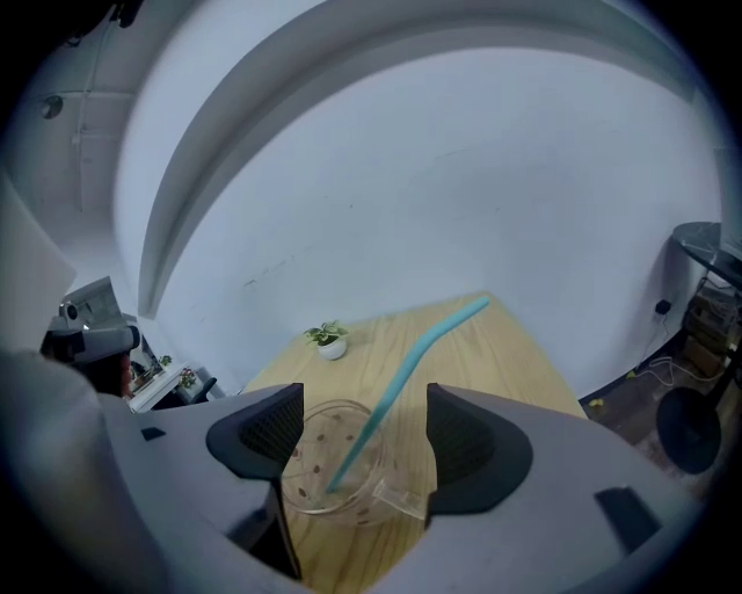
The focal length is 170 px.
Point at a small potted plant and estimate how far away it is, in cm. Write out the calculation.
Position in the image: (328, 337)
Opposite edges: (321, 328), (342, 354)
Span in the image = sqrt((342 - 321)^2 + (354 - 328)^2) = 33 px
Physical span ≈ 7.1 cm
Depth = focal length * physical span / span in the image = 170 * 7.1 / 33 = 36.6 cm
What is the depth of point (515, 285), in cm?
36.6
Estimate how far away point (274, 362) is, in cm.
46.8
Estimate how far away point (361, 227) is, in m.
0.408
